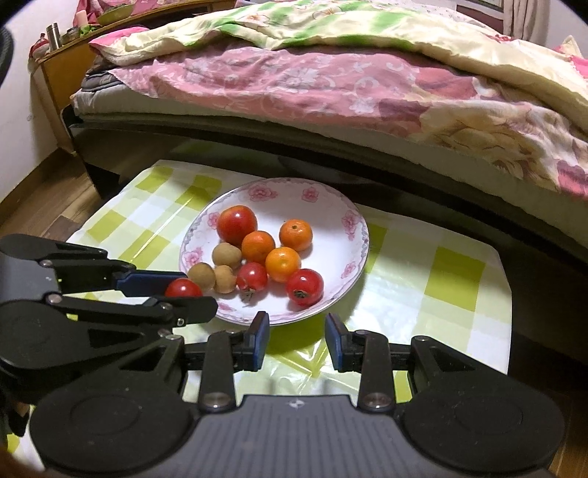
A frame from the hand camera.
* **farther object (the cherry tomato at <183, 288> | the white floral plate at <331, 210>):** The white floral plate
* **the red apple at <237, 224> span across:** 0.04 m
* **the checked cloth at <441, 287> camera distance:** 0.24 m
